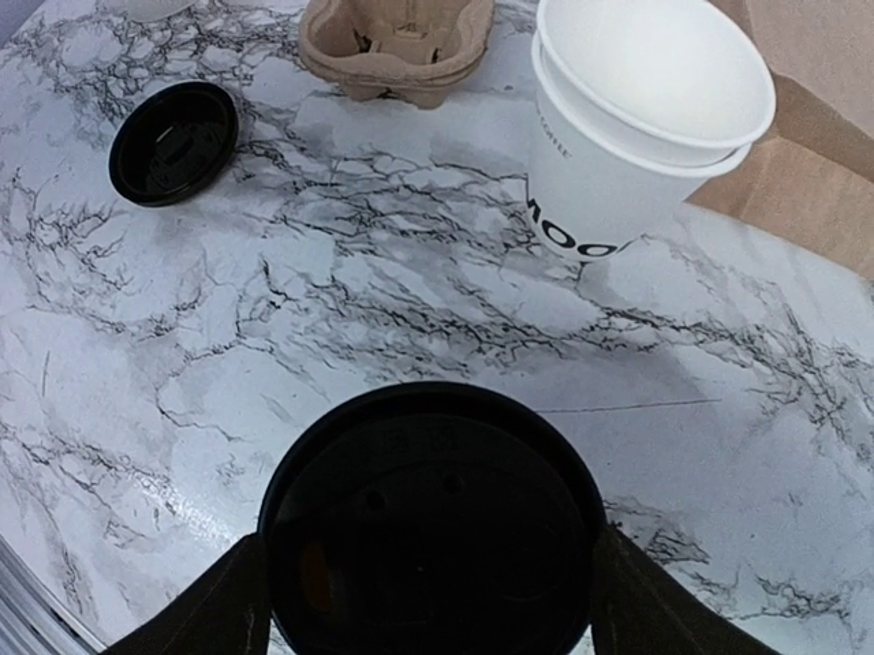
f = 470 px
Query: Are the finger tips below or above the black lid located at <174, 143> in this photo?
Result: Below
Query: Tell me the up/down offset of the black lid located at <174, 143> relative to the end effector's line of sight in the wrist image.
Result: Up: 78 mm
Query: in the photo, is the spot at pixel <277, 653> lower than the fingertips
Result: Yes
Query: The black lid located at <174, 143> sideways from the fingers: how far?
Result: Left: 162 mm
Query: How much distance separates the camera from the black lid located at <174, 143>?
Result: 260 mm
